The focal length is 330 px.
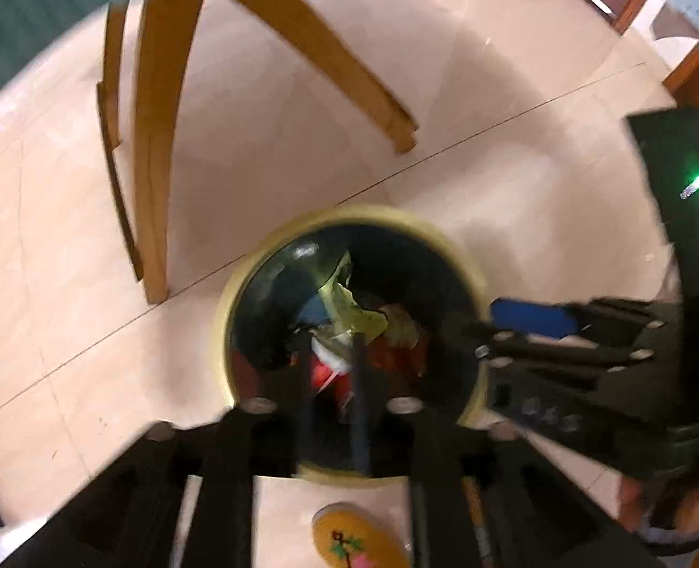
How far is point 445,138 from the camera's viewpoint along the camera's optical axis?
0.334 m

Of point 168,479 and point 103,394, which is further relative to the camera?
point 103,394

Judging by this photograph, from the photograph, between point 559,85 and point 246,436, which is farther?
point 559,85

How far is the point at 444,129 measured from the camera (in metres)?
0.337

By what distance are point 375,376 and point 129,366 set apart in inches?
12.23

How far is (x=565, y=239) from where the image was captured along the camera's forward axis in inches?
12.47

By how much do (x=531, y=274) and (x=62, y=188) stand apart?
0.611m

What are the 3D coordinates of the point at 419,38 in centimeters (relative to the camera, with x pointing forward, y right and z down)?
(37.0, 10.6, -35.0)

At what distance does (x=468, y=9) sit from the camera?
1.303ft

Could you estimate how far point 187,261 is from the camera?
1.004ft

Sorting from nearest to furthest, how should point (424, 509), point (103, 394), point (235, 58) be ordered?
1. point (424, 509)
2. point (103, 394)
3. point (235, 58)

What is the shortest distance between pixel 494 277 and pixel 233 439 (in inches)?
11.62

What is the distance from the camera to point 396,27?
14.70 inches

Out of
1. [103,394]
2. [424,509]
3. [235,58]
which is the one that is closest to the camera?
[424,509]

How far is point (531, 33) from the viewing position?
396mm

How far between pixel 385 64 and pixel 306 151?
0.169 metres

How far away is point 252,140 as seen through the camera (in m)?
0.335

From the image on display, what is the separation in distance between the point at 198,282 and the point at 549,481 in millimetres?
322

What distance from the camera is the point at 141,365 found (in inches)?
11.37

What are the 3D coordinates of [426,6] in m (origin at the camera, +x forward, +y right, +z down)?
(0.391, 0.137, -0.457)

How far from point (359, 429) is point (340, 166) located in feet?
0.979

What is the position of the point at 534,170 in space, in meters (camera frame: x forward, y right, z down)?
(0.332, 0.224, -0.130)
